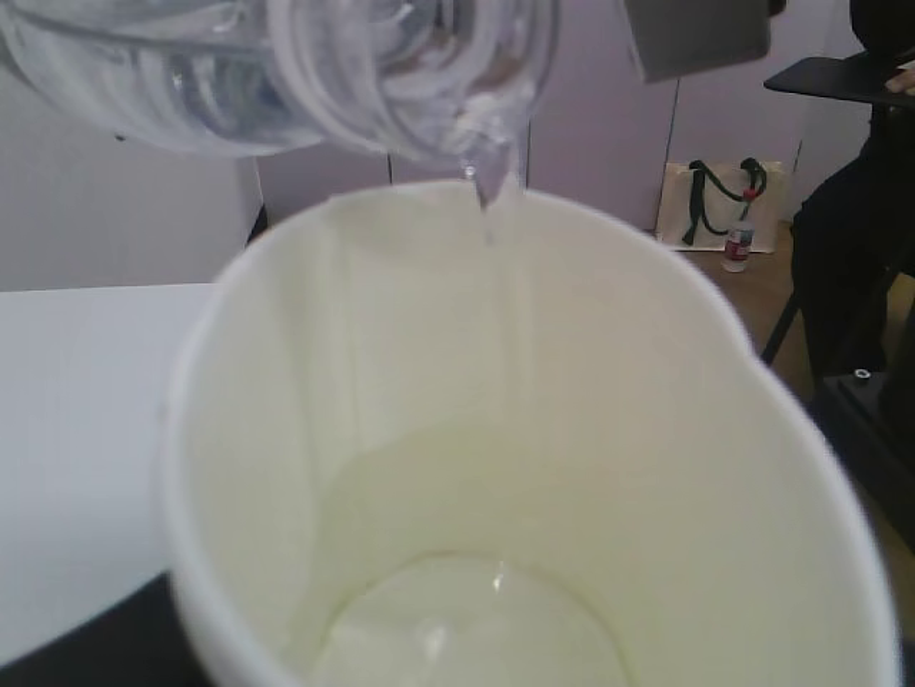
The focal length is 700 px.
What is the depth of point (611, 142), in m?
1.999
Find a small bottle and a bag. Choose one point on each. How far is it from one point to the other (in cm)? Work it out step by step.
Small bottle: pixel (738, 244), depth: about 194.7 cm
Bag: pixel (704, 199), depth: about 200.0 cm
Gap in the image plane: about 15.1 cm
Depth gap = 200.0 - 194.7 = 5.3 cm
Distance = sqrt(gap in the image plane^2 + depth gap^2) = sqrt(15.1^2 + 5.3^2) = 16.0 cm
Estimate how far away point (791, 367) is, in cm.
154.7
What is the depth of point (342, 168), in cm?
200.5
